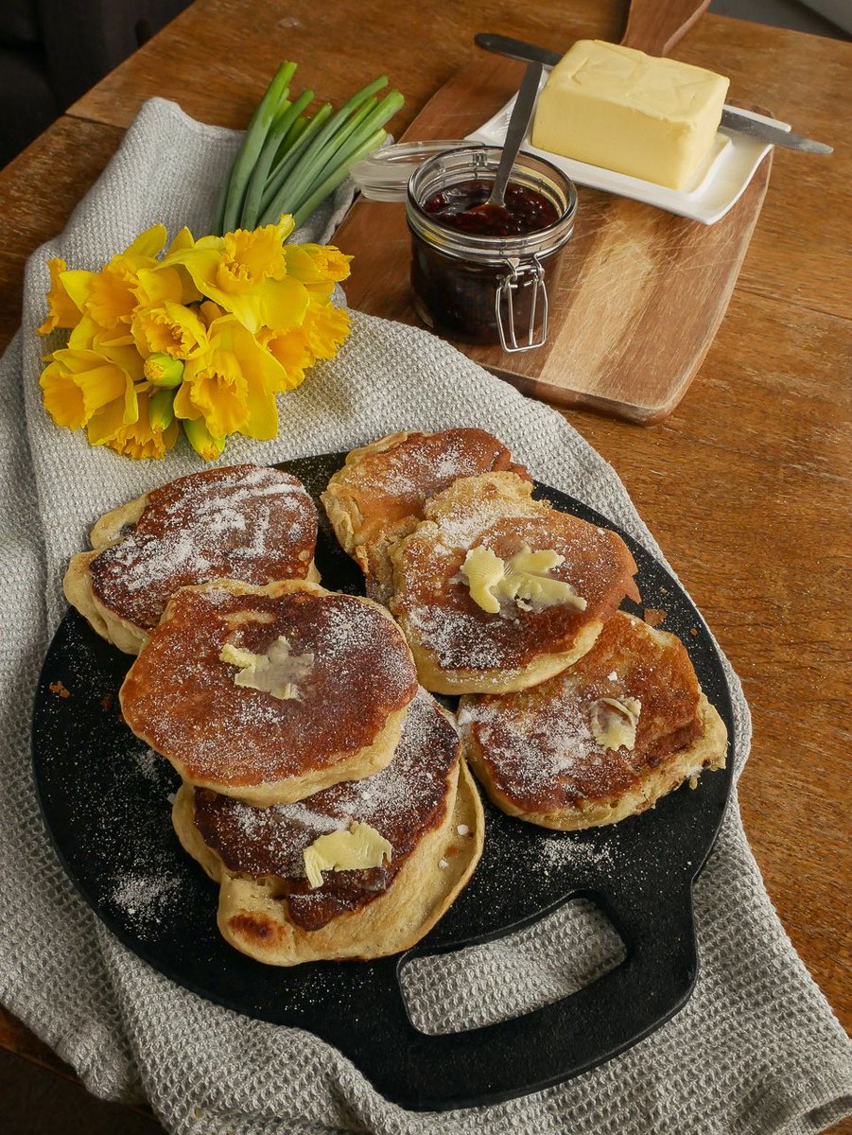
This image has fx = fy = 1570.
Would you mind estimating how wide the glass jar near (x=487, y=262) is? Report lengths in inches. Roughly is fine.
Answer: Measured across, the glass jar near (x=487, y=262) comes to 4 in.
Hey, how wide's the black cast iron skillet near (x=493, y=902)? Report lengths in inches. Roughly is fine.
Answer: The breadth of the black cast iron skillet near (x=493, y=902) is about 10 in.
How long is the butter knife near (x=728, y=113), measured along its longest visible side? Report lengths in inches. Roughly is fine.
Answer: The longest measurement of the butter knife near (x=728, y=113) is around 8 in.
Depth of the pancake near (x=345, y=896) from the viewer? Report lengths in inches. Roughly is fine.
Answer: The camera is separated from the pancake near (x=345, y=896) by 23 in.
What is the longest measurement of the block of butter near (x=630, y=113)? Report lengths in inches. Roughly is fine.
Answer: Measured along its longest side, the block of butter near (x=630, y=113) is about 4 in.
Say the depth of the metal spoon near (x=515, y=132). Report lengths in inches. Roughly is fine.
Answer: The z-distance from the camera to the metal spoon near (x=515, y=132) is 32 in.
